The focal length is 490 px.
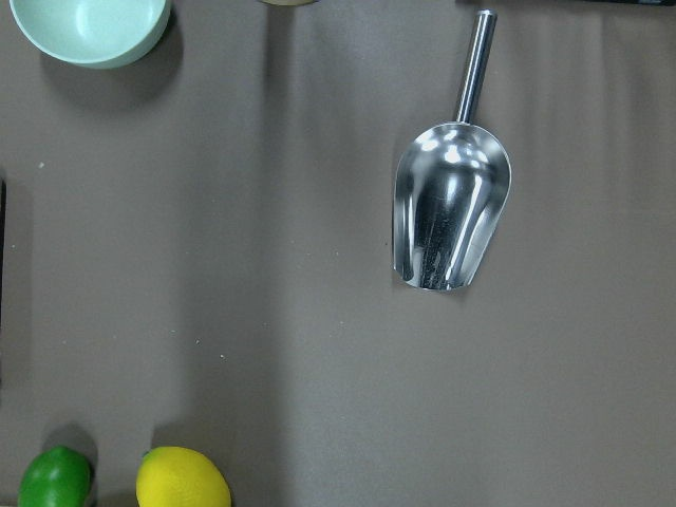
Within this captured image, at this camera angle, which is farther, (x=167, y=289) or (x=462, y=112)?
(x=167, y=289)

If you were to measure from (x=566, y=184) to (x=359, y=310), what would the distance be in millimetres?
225

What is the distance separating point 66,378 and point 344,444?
264 millimetres

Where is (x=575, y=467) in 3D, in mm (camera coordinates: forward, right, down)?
(445, 215, 197)

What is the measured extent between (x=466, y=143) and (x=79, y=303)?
0.377 m

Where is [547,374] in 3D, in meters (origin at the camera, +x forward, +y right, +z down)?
(0.448, 0.191, 0.112)

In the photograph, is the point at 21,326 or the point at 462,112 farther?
the point at 21,326

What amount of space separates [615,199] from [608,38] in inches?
5.97

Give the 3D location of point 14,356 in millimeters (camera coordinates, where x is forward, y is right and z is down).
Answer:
(451, -301, 97)

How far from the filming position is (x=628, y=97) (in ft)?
1.492

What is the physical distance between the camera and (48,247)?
0.454 meters

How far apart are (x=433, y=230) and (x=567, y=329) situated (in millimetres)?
156

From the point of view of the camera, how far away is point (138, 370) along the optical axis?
45.0 cm

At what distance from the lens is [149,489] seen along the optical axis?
0.397 metres

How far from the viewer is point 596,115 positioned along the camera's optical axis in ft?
1.492

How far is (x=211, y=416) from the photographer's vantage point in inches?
17.66

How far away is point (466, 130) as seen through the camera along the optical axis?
409 millimetres

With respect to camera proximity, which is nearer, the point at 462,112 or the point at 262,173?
the point at 462,112

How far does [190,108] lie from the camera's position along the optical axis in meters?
0.457

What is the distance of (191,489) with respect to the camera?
1.316 feet

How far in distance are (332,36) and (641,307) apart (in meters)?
0.382
